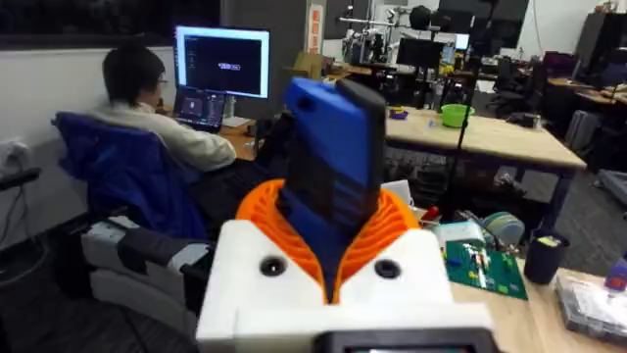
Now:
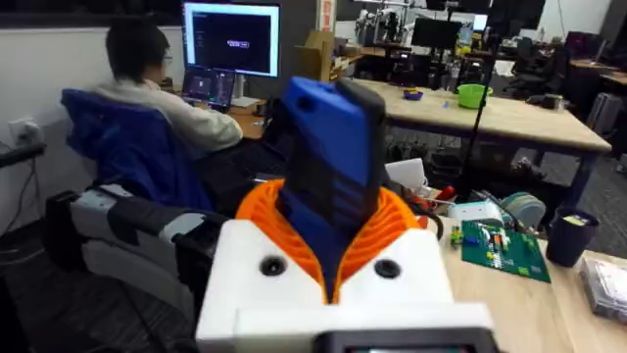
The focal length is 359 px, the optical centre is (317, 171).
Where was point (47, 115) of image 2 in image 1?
[36, 135]
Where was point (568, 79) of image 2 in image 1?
[546, 97]
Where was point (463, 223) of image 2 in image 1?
[447, 243]
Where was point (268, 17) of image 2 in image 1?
[259, 41]
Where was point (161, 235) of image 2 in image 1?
[169, 266]
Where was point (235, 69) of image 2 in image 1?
[226, 90]
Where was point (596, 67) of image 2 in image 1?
[572, 85]
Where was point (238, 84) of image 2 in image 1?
[229, 105]
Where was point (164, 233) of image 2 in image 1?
[172, 264]
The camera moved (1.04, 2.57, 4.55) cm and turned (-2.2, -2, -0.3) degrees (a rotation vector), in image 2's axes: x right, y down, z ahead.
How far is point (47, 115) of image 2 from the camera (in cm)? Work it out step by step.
Same point in image 1: (36, 135)
Lens distortion: small
Without the rotation = (36, 135) rotated by (2.2, 2, 0.3) degrees = (55, 121)
Disparity in x = 55 − 47 = 8 px, too small to triangulate
Depth ≈ 194.0 cm
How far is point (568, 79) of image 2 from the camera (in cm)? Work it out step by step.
Same point in image 1: (546, 97)
Lens distortion: small
Without the rotation = (546, 97) rotated by (2.2, 2, 0.3) degrees = (567, 82)
Disparity in y = 82 − 79 = 3 px, too small to triangulate
Depth ≈ 509.5 cm
